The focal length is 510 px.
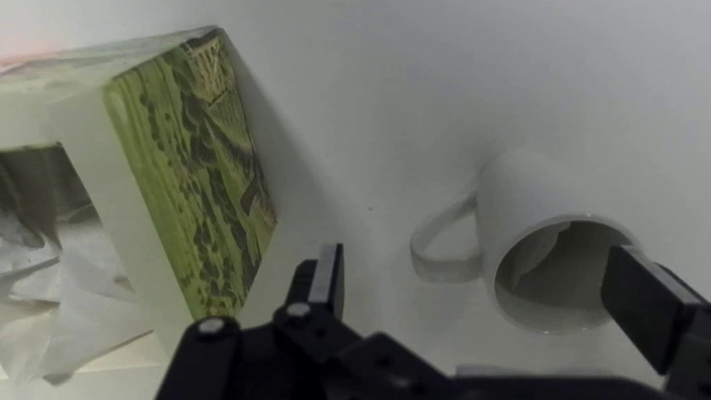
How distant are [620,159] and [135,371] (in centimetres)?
28.8

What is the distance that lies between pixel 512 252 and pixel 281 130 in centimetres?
15.2

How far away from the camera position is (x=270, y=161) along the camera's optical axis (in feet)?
1.043

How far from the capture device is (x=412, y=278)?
1.169 feet

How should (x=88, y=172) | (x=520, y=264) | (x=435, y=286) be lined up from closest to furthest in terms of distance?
(x=88, y=172) < (x=520, y=264) < (x=435, y=286)

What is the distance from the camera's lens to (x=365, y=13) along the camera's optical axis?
0.891 feet

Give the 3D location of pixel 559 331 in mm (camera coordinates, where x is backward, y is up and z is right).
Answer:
(-234, -62, 96)

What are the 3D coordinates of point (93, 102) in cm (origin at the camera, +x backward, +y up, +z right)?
(-17.5, 3.2, -8.6)

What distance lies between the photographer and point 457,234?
28.2cm

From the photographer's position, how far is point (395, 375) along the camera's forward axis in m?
0.089

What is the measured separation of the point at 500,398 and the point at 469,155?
23.1cm

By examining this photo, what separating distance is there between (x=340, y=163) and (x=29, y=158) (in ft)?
0.522

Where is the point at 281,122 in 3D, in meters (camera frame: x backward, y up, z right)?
(-0.305, 0.046, -0.043)

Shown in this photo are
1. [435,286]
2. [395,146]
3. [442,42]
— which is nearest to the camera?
[442,42]

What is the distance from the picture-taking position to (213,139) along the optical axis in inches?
9.95

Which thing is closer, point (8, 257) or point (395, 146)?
point (8, 257)

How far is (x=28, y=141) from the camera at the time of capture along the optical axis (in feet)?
0.599

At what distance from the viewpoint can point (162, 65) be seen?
0.212 metres

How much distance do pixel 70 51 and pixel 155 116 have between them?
12.8 centimetres

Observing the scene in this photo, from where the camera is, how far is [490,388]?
0.304ft

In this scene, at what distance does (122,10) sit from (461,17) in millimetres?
180

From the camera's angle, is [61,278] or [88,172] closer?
[88,172]
